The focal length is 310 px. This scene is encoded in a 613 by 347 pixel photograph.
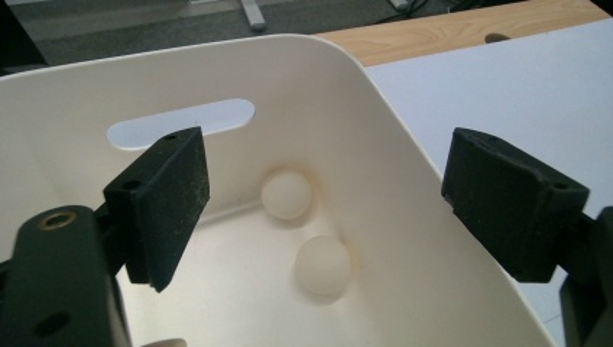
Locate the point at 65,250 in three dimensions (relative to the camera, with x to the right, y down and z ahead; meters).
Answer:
(-0.044, 0.014, 0.057)

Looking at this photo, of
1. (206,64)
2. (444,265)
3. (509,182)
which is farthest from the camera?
(206,64)

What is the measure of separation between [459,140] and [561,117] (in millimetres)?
372

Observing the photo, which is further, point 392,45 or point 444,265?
point 392,45

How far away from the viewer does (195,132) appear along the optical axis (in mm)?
95

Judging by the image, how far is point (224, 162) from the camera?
0.222 metres

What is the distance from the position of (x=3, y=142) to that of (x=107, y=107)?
0.045m

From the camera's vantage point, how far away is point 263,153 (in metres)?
0.229

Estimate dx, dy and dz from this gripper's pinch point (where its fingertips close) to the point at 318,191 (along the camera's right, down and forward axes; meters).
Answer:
(0.005, 0.019, 0.148)

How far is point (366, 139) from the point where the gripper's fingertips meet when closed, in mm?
67

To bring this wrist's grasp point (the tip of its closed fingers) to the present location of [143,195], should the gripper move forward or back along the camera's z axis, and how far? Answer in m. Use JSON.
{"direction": "back", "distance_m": 0.039}

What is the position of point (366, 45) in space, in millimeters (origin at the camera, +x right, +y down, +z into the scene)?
(85, -180, 440)

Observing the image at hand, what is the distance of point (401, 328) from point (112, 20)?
1.812 m

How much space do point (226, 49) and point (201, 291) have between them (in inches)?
6.66

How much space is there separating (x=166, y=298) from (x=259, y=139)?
0.437 feet

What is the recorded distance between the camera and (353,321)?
0.731ft

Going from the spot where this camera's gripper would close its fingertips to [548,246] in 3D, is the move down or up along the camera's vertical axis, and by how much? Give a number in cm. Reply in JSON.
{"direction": "down", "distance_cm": 2.2}

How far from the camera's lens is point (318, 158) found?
0.232 metres

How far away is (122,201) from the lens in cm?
6.8

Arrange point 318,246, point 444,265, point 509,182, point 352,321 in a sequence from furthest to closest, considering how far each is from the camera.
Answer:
point 318,246 → point 352,321 → point 444,265 → point 509,182

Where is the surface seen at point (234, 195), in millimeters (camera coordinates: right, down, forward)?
(-58, 18, 254)

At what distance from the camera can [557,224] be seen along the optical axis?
72 mm

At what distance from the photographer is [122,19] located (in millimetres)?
1486

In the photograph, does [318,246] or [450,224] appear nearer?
[450,224]

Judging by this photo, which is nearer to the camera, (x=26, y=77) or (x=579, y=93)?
(x=26, y=77)

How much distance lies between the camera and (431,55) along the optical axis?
406 mm

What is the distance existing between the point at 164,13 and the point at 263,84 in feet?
5.537
